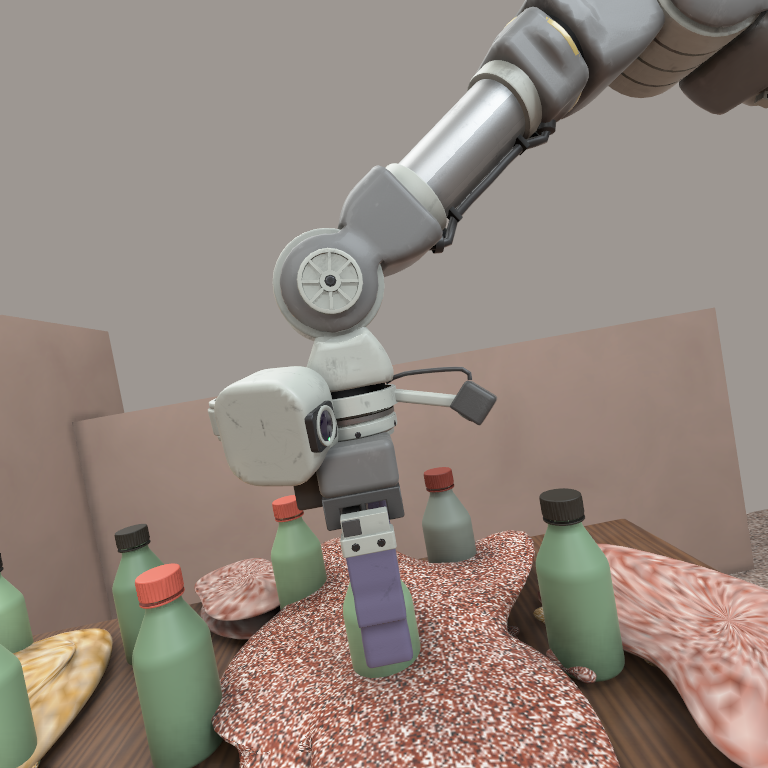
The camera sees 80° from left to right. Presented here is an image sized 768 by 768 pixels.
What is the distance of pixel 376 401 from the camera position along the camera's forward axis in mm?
291

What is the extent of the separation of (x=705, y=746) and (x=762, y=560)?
203.2 cm

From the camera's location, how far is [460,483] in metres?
1.65

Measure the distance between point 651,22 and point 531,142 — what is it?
104mm

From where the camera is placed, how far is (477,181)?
316mm

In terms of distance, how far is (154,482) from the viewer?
1.59 metres

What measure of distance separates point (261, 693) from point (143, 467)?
147.1 cm

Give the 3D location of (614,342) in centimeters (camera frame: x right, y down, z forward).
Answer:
(84.6, -15.2, 166.1)

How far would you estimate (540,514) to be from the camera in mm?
1665

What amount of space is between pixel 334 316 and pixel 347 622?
0.704 feet

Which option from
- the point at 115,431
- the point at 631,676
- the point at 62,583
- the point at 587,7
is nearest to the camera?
the point at 587,7

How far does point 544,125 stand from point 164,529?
170.6 cm

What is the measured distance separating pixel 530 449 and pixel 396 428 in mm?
498

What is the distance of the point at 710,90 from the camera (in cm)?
36.6

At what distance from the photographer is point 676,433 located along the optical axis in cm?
168.3

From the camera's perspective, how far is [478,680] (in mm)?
294

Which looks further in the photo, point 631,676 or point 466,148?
point 631,676

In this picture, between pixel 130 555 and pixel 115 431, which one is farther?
pixel 115 431

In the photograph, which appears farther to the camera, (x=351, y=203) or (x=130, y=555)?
(x=130, y=555)

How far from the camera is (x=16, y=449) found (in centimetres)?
130.9

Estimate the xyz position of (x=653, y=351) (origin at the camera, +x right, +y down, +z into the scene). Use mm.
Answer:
(994, -120, 1670)

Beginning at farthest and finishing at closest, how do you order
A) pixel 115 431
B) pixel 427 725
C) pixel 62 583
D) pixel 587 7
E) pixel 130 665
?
pixel 115 431, pixel 62 583, pixel 130 665, pixel 587 7, pixel 427 725

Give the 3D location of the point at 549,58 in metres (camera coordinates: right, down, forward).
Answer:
(0.108, -0.213, 0.296)
